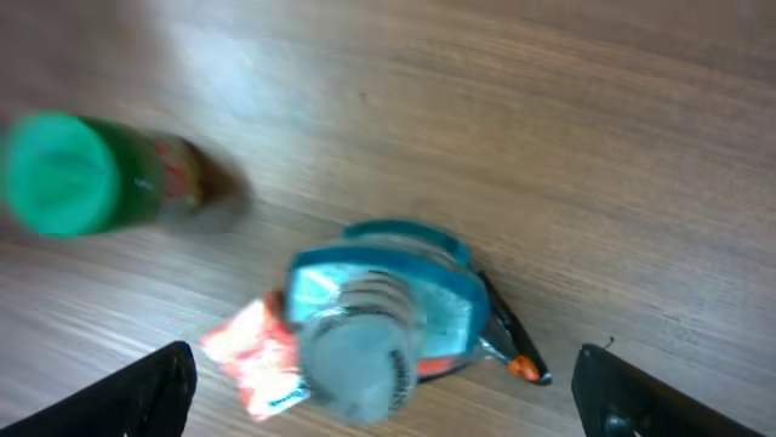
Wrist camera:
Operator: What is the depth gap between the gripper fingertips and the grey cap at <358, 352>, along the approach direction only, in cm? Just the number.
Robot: 0.6
